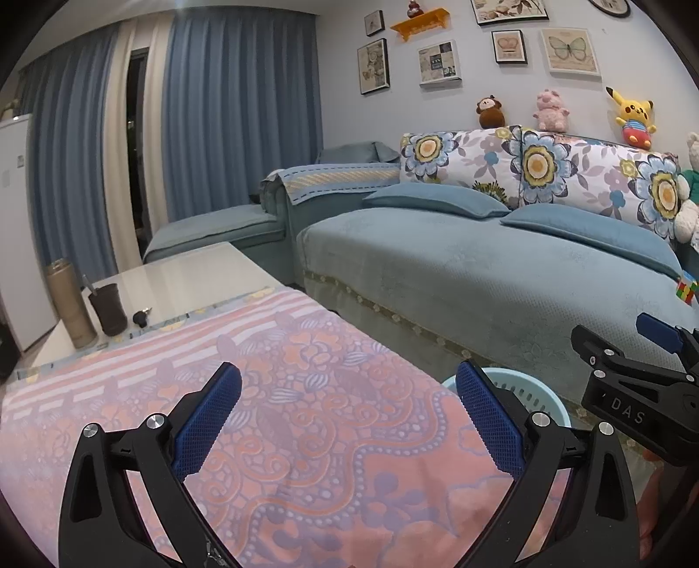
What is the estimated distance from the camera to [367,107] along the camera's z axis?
1747 millimetres

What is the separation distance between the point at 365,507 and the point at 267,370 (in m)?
0.200

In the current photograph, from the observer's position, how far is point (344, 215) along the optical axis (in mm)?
1110

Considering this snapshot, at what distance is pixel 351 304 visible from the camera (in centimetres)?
97.2

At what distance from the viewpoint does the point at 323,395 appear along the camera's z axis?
10.45 inches

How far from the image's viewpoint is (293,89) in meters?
1.983

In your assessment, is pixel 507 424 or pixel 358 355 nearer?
pixel 507 424

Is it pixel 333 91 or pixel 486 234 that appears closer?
pixel 486 234

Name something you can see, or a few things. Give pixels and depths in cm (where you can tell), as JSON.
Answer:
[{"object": "tan flask", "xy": [70, 302]}, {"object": "pink patterned tablecloth", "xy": [284, 393], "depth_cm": 26.9}, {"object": "dark cup", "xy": [109, 308]}]

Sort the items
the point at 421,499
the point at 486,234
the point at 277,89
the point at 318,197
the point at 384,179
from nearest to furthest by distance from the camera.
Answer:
the point at 421,499, the point at 486,234, the point at 318,197, the point at 384,179, the point at 277,89

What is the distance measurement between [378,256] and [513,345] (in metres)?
0.442

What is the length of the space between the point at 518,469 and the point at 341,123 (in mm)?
2492

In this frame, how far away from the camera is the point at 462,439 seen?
19.6cm

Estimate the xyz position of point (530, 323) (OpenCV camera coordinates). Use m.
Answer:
(0.356, 0.068, 0.443)

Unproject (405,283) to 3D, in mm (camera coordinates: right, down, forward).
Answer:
(148, -17, 708)

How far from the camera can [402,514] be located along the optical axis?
14.1 centimetres

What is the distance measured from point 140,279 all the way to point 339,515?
0.901 m

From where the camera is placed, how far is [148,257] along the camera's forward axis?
3.114ft
